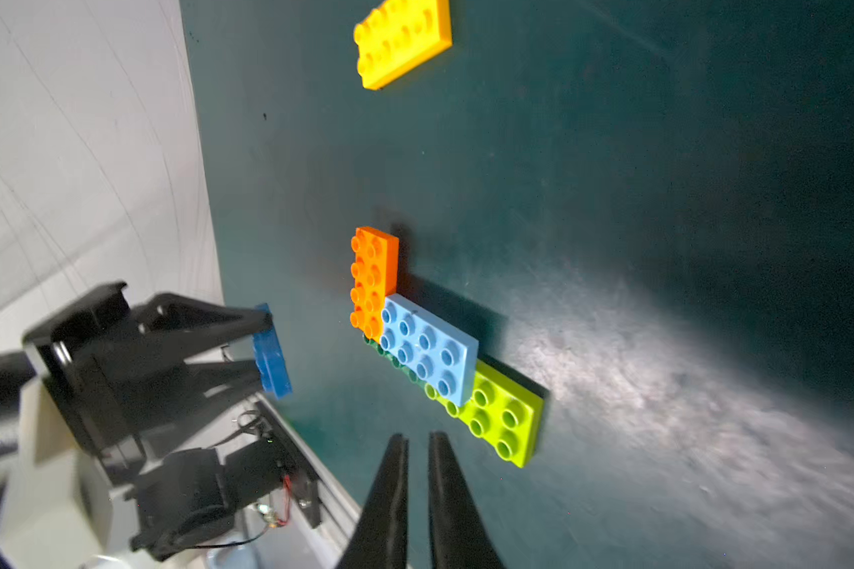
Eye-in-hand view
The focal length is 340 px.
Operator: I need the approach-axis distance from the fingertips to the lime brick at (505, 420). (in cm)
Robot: The lime brick at (505, 420) is 4.7 cm ahead.
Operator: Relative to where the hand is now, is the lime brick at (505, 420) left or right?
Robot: My answer: right.
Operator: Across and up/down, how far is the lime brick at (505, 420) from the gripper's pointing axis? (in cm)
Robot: Shift 4.6 cm to the right and 4.1 cm down.
